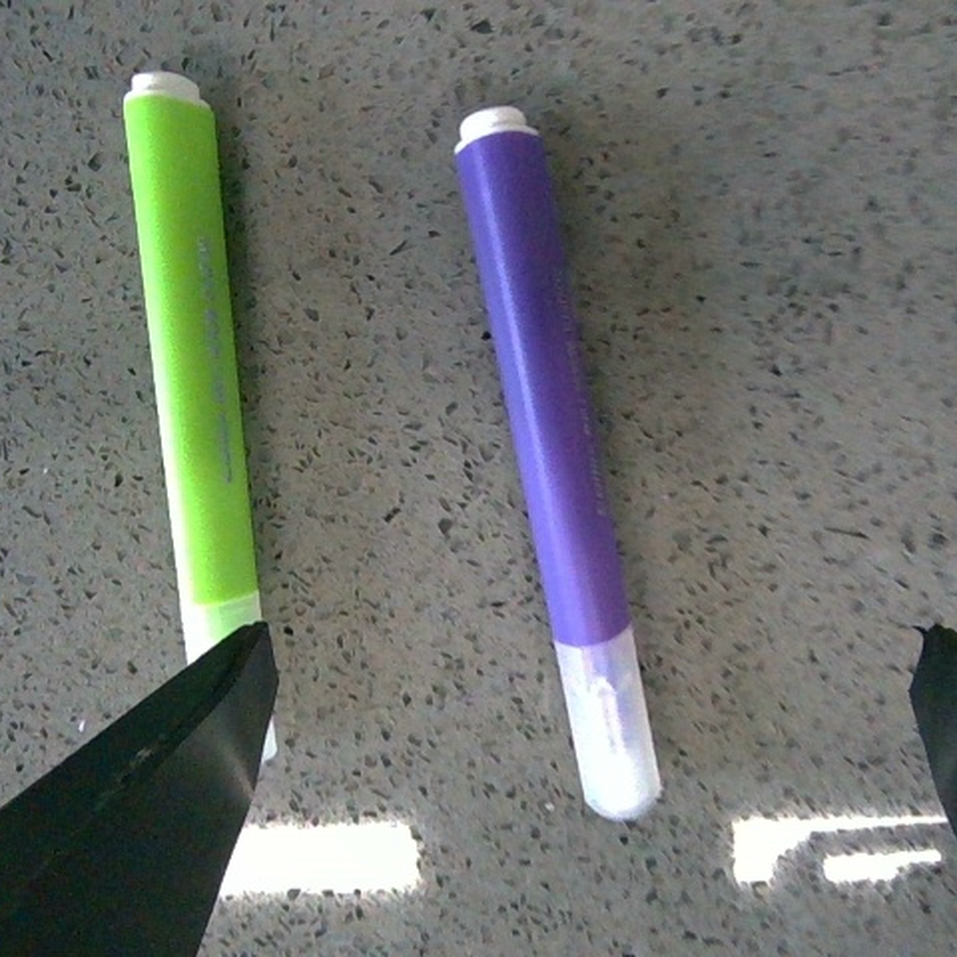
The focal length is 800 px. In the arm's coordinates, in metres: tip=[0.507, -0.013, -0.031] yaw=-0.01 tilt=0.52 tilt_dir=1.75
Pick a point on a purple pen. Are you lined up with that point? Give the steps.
Purple pen: at (501, 160)
Going straight down, the gripper lands at: (581, 604)
Offset right in the image ≈ -0.017 m
Offset up in the image ≈ 0.078 m
Image right, in the arm's axes = (cos(yaw), sin(yaw)) = (cos(-0.01), sin(-0.01)) = (1.000, -0.010)
Image up, in the arm's axes = (-sin(yaw), cos(yaw)) = (0.010, 1.000)
Move = offset right × image right + offset up × image up = -0.017 × (1.000, -0.010) + 0.078 × (0.010, 1.000) = (-0.016, 0.078) m
Target = tip + move = (0.507, -0.013) + (-0.016, 0.078) = (0.491, 0.065) m
Distance to move = √((-0.016)² + 0.078²) = 0.080 m
Lined up (within 0.02 m)? 0.080 ≥ 0.02, so no
